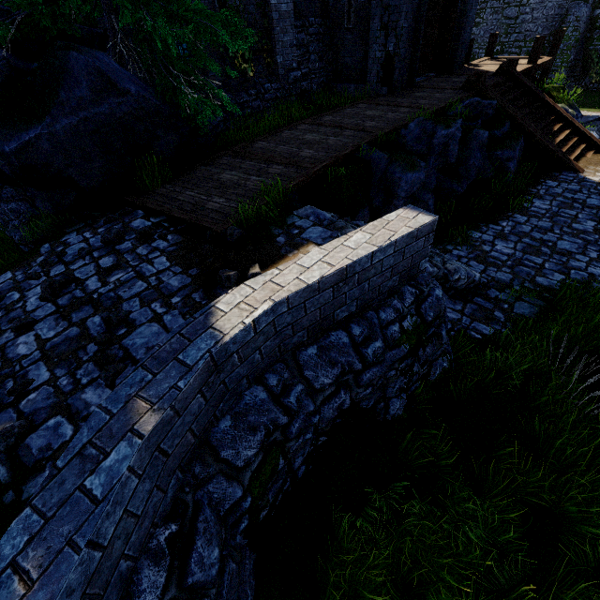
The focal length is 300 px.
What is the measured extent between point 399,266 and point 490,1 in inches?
1597

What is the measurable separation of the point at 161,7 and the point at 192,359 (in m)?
6.20

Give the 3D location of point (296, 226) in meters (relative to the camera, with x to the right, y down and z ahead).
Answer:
(-0.05, -1.19, 4.86)

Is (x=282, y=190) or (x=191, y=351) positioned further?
(x=282, y=190)

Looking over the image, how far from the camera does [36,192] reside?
521cm

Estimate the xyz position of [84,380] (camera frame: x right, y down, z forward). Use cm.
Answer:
(-211, 79, 294)

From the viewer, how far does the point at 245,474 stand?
2.67 meters

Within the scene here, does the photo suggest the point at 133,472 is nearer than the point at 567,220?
Yes

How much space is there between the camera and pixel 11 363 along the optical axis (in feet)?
10.6

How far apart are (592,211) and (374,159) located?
6.16m

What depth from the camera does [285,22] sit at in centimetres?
1025

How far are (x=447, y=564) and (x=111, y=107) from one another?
7.78 m

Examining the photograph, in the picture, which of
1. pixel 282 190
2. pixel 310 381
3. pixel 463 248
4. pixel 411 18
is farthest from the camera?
pixel 411 18

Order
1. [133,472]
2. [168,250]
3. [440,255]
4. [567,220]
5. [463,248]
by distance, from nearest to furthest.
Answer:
[133,472] → [168,250] → [440,255] → [463,248] → [567,220]

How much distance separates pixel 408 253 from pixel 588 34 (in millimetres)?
38273

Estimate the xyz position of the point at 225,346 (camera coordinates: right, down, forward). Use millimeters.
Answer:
(-593, 369, 2387)

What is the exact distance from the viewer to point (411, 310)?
3725mm

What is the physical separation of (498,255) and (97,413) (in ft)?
26.3

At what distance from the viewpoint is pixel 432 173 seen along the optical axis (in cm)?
764

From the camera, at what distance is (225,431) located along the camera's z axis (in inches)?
102

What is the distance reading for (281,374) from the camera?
10.0 feet

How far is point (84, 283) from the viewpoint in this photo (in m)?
4.17

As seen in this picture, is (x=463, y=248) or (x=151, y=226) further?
(x=463, y=248)
